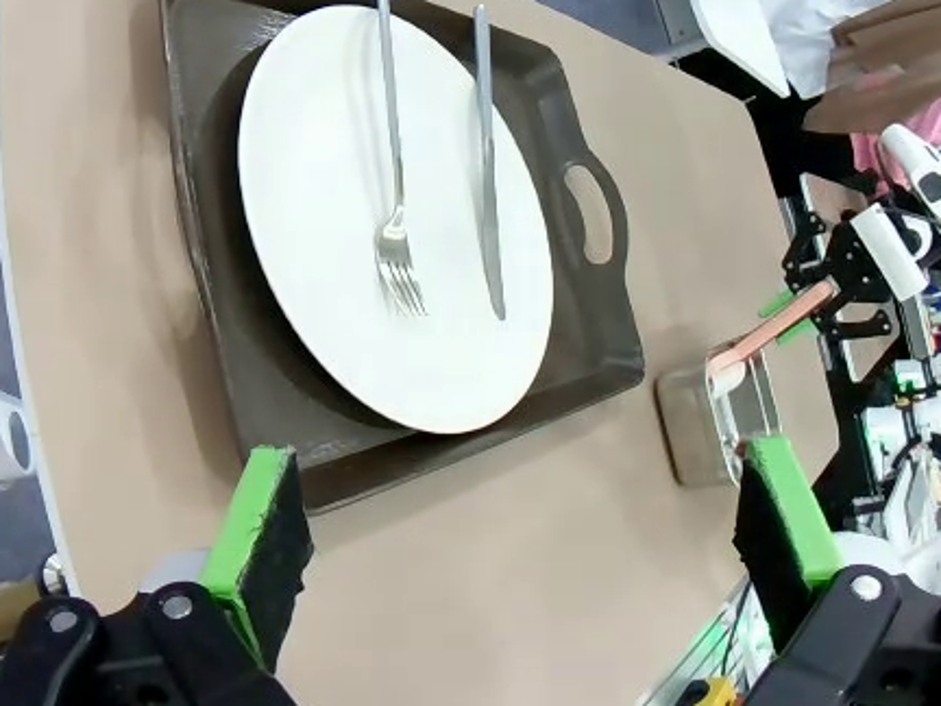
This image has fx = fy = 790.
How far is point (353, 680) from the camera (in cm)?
33.9
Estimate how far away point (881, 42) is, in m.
1.851
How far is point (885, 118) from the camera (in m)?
1.895
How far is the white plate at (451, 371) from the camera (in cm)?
43.8
